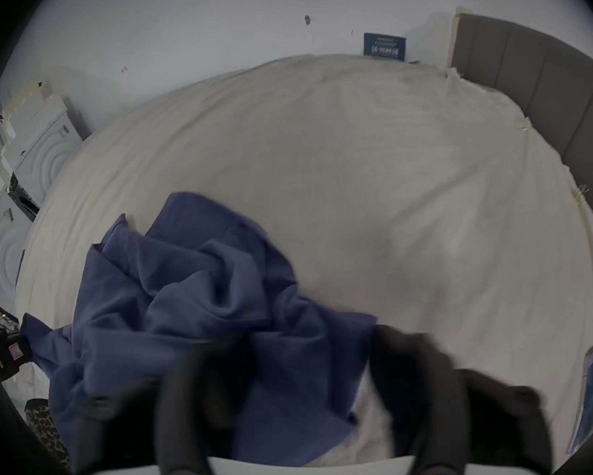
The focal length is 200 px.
Seen from the camera, the spot at (x=404, y=218) lies at a depth of 13.6 centimeters.
Seen from the camera, the spot at (x=261, y=284) lies at a depth of 12.7 centimeters.
Seen from the camera, the spot at (x=433, y=243) lies at a depth of 12.1 centimeters.
Seen from the camera, the spot at (x=450, y=252) lies at a depth of 11.5 centimeters.
Seen from the camera, the spot at (x=451, y=341) lies at a depth of 8.8 centimeters.
